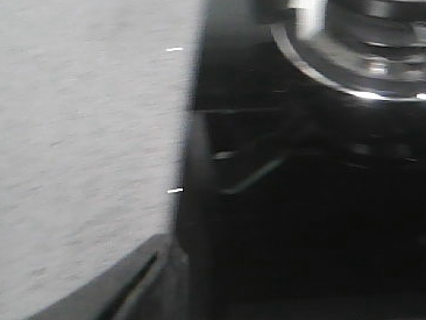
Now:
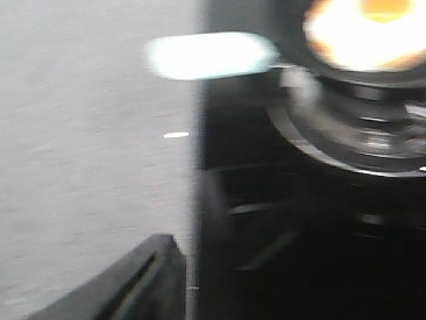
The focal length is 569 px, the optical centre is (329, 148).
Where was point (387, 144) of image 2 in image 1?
[386, 70]
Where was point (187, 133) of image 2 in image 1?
[184, 48]
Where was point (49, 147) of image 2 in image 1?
[39, 52]
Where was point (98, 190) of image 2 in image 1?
[88, 96]
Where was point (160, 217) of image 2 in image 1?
[150, 125]
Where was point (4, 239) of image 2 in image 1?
out of view
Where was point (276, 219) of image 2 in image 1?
[267, 134]
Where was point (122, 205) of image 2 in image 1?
[112, 112]
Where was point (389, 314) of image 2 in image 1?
[374, 226]
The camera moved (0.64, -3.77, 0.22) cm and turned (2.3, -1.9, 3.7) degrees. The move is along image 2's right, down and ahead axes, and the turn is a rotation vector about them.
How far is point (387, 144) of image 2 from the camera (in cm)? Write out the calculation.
Match in image 1: (386, 70)
Lens distortion: small
Corrected for the turn = (386, 70) rotated by (-2.3, 1.9, -3.7) degrees = (400, 89)
Disparity in y = 89 − 144 = -55 px
Pixels from centre = 89 − 148 = -59 px
Depth = (focal length × move down − pixels from centre × move ahead) / disparity = (569 × (-3.77) − (-59) × 0.22) / (-55) = (-2145.13 − (-12.98)) / (-55) = -2132.15 / (-55) = 38.8 cm
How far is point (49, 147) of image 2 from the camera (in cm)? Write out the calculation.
Match in image 1: (39, 52)
Lens distortion: small
Corrected for the turn = (39, 52) rotated by (-2.3, 1.9, -3.7) degrees = (59, 95)
Disparity in y = 95 − 147 = -52 px
Pixels from centre = 95 − 148 = -53 px
Depth = (focal length × move down − pixels from centre × move ahead) / disparity = (569 × (-3.77) − (-53) × 0.22) / (-52) = (-2145.13 − (-11.66)) / (-52) = -2133.47 / (-52) = 41.0 cm
